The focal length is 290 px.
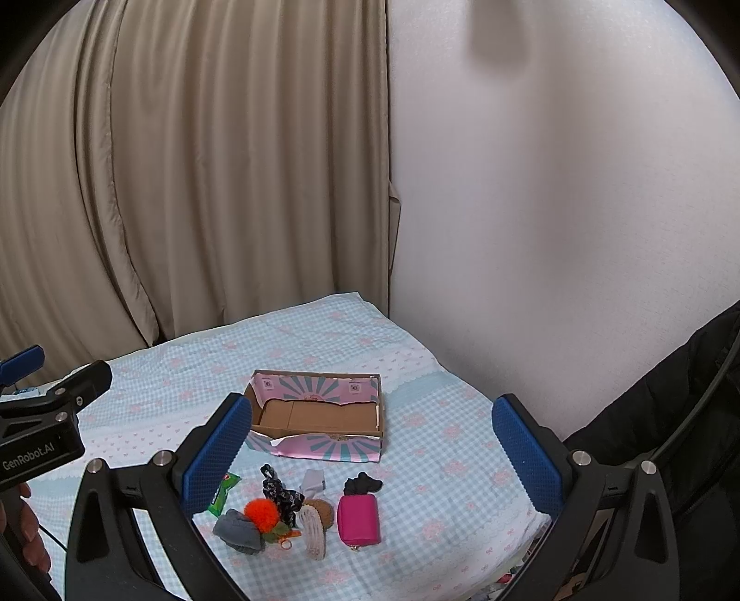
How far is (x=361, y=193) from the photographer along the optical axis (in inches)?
42.56

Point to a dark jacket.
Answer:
(685, 398)

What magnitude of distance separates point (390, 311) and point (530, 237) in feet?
2.61

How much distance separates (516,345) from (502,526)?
19.63 inches

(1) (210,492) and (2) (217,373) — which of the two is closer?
(1) (210,492)

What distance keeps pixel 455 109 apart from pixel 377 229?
0.60 meters

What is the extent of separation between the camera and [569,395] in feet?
1.94

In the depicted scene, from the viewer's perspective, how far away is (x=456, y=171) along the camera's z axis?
0.76 meters

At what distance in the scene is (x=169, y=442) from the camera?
0.54 meters

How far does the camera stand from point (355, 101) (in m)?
0.87

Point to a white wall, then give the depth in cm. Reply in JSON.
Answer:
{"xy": [555, 208], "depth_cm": 52.5}

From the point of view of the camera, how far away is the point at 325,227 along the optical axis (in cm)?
108.0

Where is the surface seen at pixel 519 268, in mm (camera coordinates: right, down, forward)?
(391, -125, 672)

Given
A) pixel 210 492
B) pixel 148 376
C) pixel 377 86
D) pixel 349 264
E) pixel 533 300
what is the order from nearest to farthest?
pixel 210 492, pixel 533 300, pixel 148 376, pixel 377 86, pixel 349 264

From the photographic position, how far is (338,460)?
550 millimetres

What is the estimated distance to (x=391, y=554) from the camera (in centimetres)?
36.3

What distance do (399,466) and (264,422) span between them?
34.0 cm

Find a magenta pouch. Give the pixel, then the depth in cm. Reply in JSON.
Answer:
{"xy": [359, 518], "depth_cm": 40.1}

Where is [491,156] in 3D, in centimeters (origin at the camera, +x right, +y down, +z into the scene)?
(32.6, -43.1, 63.2)

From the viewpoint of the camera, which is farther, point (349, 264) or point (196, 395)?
point (349, 264)
